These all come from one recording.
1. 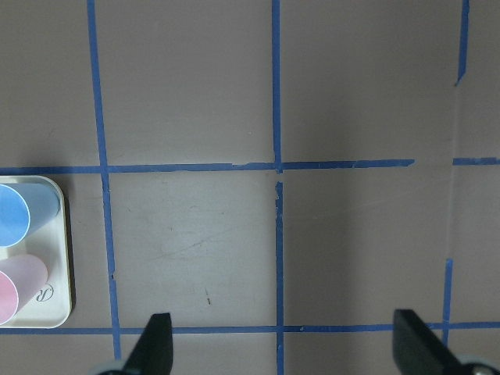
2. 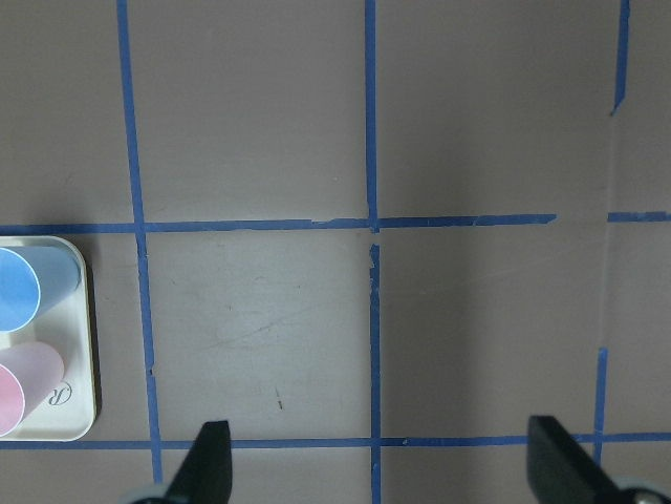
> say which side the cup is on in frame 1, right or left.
left
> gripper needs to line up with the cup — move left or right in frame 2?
left
